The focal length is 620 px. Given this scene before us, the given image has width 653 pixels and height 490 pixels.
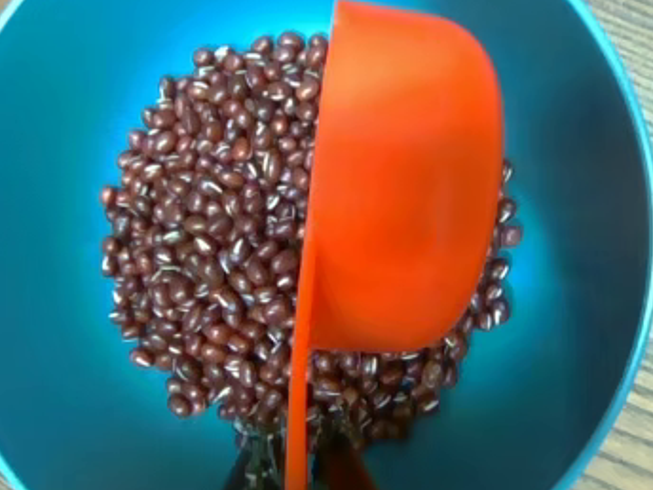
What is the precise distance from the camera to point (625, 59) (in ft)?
0.710

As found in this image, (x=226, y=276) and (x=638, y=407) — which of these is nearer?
(x=226, y=276)

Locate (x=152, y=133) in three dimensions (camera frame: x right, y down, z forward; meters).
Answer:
(-0.056, -0.036, 0.195)

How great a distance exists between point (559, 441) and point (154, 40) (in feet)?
0.498

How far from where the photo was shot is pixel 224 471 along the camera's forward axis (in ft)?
0.589

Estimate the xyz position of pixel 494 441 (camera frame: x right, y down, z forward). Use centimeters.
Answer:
(4.1, 4.8, 15.2)

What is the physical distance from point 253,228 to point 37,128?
0.218 ft

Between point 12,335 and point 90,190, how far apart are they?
51 millimetres

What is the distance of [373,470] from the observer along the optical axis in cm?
17.2

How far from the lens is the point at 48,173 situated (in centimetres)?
17.8

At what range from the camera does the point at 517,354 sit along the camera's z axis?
0.166m

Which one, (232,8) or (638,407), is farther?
(638,407)

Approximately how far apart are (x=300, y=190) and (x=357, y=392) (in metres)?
0.061

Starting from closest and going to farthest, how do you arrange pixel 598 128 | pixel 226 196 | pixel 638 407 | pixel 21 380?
pixel 598 128
pixel 21 380
pixel 226 196
pixel 638 407

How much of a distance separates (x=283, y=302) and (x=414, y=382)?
0.045m

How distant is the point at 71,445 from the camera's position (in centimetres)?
16.1

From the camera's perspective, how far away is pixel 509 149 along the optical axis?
0.174 meters

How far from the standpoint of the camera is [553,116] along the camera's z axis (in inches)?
5.81

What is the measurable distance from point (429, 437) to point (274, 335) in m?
0.052

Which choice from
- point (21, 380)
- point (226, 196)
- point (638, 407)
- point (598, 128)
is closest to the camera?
point (598, 128)

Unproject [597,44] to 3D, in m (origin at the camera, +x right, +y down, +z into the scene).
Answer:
(0.053, -0.039, 0.119)

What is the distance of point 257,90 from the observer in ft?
0.612
